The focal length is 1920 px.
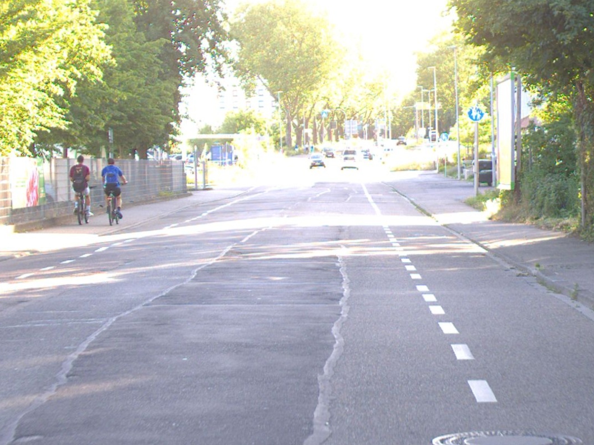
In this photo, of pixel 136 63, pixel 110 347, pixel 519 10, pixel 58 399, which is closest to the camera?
pixel 58 399

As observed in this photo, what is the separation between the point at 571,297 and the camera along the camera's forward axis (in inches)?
774

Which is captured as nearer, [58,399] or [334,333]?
[58,399]

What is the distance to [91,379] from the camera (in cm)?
1257

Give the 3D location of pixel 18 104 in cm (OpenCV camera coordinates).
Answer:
(-561, -237, 3901)

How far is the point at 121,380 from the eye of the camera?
41.0ft

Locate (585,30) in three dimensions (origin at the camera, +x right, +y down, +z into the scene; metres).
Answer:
(4.07, -2.70, 26.98)

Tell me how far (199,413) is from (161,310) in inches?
282

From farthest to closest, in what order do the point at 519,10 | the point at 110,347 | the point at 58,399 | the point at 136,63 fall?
the point at 136,63
the point at 519,10
the point at 110,347
the point at 58,399

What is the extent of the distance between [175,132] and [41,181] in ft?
90.4

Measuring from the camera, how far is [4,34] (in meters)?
37.3

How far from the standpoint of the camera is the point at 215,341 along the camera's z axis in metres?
14.7

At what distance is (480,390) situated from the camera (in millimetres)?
11968

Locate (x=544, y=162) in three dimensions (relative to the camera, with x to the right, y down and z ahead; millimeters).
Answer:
(5908, -1425, 45651)

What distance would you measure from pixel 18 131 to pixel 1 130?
0.64 m

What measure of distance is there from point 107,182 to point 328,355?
3878 centimetres

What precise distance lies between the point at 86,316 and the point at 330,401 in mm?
6691

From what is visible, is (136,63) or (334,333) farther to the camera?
(136,63)

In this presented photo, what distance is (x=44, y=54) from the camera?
39.3m

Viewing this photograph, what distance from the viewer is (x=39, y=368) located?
529 inches

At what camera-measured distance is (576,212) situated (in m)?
42.0

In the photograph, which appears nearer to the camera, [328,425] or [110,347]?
[328,425]

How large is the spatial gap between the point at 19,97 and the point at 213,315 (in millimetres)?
22265
